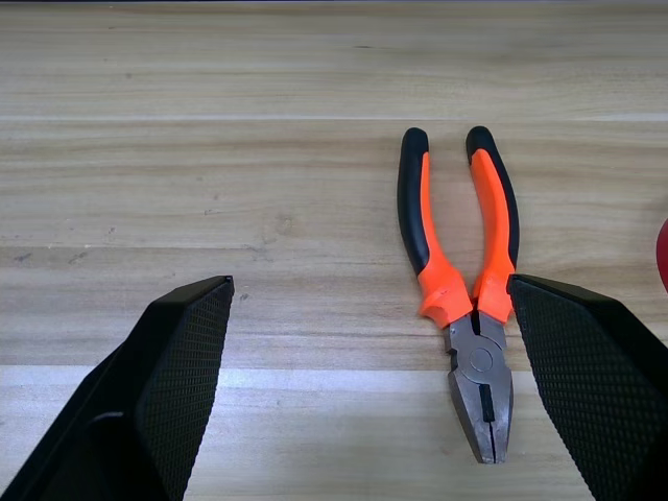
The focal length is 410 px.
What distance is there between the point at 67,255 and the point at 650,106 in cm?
33.2

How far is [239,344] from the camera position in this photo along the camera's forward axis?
18.3cm

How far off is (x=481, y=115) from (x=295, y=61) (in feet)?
0.378

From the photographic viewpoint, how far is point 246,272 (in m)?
0.196

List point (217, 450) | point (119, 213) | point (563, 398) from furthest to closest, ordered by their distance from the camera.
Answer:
point (119, 213) > point (217, 450) > point (563, 398)

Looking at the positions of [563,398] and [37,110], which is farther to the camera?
[37,110]

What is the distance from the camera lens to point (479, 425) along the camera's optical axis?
0.157 metres

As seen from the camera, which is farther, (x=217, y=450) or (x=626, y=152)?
(x=626, y=152)

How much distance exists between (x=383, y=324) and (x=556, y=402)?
0.108 metres

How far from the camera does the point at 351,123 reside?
23.2cm

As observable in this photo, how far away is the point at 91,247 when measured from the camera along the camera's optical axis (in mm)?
200

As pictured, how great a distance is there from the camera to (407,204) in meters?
0.191

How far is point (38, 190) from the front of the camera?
8.38 inches

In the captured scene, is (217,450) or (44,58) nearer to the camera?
(217,450)

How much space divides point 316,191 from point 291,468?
0.421 feet

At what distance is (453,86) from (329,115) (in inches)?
3.06

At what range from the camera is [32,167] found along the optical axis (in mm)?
218

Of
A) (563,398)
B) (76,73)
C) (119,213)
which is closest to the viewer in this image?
(563,398)

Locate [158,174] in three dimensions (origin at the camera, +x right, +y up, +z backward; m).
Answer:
(-0.090, 0.041, -0.217)

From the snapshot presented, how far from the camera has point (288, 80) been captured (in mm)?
243

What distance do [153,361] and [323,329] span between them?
0.127 m

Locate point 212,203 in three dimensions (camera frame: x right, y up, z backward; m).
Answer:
(-0.060, 0.025, -0.211)

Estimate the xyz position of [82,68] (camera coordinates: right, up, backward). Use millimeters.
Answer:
(-149, 111, -246)
